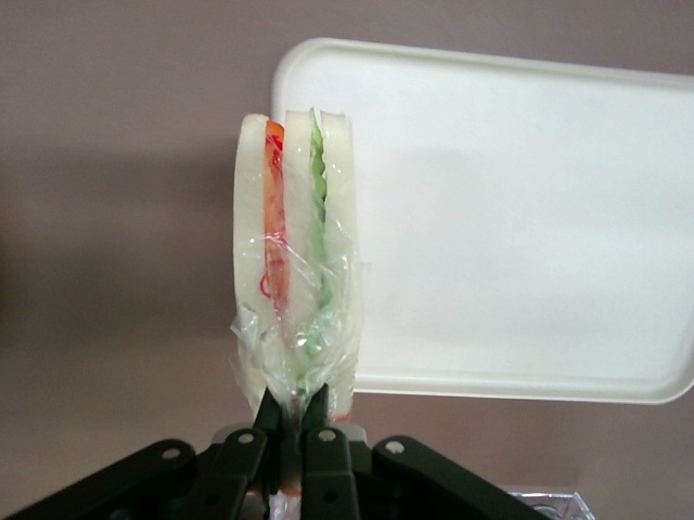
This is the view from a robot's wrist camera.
<question>Depth of the spot at pixel 377,264 from the viewer?</question>
<answer>about 0.336 metres</answer>
<question>Locate the plastic-wrapped sandwich with one point.</question>
<answer>296,275</answer>
<question>Estimate the camera's range to the spot at pixel 401,191.</question>
<answer>about 0.318 metres</answer>
